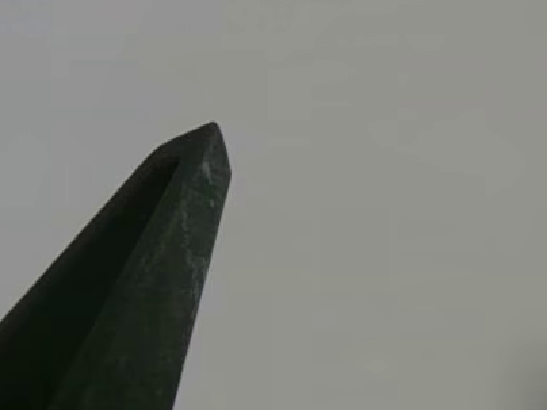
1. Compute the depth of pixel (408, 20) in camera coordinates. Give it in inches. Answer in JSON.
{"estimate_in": 11.9}
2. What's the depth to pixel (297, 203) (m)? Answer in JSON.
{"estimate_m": 0.250}
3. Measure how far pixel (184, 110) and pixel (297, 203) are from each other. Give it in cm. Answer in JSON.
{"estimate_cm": 6.1}
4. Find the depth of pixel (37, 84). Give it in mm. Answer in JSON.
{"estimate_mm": 316}
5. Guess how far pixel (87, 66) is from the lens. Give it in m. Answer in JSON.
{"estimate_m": 0.318}
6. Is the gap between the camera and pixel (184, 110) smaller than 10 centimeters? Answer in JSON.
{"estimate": false}
